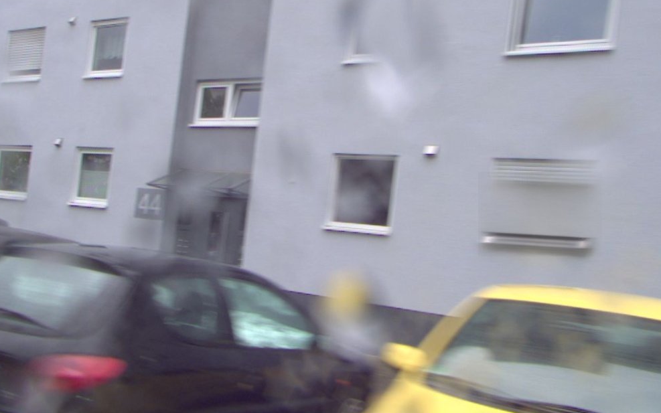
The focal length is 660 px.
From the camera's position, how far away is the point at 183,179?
13.3 metres

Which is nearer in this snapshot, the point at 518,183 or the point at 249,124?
the point at 518,183

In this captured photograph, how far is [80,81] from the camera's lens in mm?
14860

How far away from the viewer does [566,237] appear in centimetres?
986

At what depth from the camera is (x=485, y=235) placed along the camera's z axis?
10037mm

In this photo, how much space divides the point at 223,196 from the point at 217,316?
901cm

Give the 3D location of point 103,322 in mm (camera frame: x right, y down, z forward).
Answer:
(-1116, 551, 3156)

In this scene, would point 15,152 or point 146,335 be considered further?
point 15,152

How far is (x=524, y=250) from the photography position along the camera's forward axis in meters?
9.72

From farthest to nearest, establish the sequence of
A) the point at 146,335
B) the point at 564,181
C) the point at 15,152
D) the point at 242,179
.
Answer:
the point at 15,152
the point at 242,179
the point at 564,181
the point at 146,335

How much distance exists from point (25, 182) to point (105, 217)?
10.3 ft

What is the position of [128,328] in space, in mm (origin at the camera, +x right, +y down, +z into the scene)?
(-1018, 591, 3244)

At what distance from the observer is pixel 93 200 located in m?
14.3

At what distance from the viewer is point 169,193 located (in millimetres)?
13281

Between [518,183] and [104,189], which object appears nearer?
[518,183]

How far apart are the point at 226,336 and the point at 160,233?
32.2ft

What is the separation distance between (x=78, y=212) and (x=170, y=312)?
11791 millimetres

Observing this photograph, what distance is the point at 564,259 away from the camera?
945 centimetres

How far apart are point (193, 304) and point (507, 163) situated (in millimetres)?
6985

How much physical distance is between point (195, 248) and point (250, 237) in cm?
169

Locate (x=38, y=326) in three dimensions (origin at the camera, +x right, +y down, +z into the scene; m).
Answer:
(-1.39, 0.55, 3.05)

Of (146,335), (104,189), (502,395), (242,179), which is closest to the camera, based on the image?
(146,335)

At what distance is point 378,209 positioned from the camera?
1438 cm
